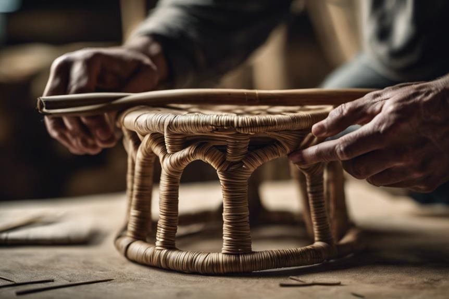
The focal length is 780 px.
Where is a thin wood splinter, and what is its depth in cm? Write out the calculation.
Position in the image: (60, 286)
Edges: (15, 293), (112, 279)
Size in the image = sqrt((112 - 15)**2 + (293 - 279)**2) = 98 px
True size ~ 7.8 cm
Depth = focal length * true size / size in the image = 780 * 7.8 / 98 = 62.1 cm
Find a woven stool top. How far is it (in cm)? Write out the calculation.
Position in the image: (222, 118)
Edges: (121, 120), (327, 115)
Size in the image = sqrt((327 - 121)**2 + (120 - 115)**2) = 206 px
True size ~ 17.1 cm
Depth = focal length * true size / size in the image = 780 * 17.1 / 206 = 64.7 cm
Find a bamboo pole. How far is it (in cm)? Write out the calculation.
Position in the image: (194, 99)
Edges: (36, 106), (372, 91)
Size in the image = sqrt((372 - 36)**2 + (106 - 91)**2) = 336 px
True size ~ 29.4 cm
Depth = focal length * true size / size in the image = 780 * 29.4 / 336 = 68.2 cm
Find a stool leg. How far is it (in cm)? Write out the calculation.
Position in the image: (142, 195)
Edges: (138, 238), (143, 143)
Size in the image = sqrt((143 - 138)**2 + (238 - 143)**2) = 95 px
True size ~ 8.8 cm
Depth = focal length * true size / size in the image = 780 * 8.8 / 95 = 72.3 cm
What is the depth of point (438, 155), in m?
0.660
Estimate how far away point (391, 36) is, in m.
0.905
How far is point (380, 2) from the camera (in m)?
0.914
